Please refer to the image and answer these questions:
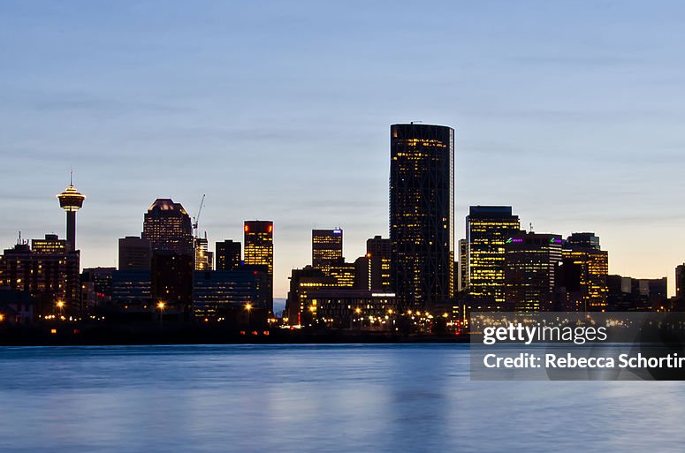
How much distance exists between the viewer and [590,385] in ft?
243

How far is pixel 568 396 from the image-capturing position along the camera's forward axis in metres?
63.0

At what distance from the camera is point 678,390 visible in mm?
67023

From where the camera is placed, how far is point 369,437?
4266 cm

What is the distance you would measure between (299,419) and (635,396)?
22205mm

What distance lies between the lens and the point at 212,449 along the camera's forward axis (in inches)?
1518

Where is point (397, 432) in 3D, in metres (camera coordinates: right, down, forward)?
(2.20, 8.28, 44.56)

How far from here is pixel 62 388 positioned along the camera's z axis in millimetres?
75342

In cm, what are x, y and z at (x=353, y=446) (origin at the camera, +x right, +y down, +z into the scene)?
(38, 788, 3969)

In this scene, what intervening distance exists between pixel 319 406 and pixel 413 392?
522 inches

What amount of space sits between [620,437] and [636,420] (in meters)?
6.59

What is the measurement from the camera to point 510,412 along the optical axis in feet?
171

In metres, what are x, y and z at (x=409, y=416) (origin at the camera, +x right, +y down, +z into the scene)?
(3.13, 8.87, 51.71)

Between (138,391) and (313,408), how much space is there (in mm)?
18446

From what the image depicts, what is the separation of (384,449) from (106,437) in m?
11.2

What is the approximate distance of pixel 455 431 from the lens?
44.2 meters

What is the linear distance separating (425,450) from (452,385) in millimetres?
39895

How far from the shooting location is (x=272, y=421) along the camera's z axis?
49.3 meters
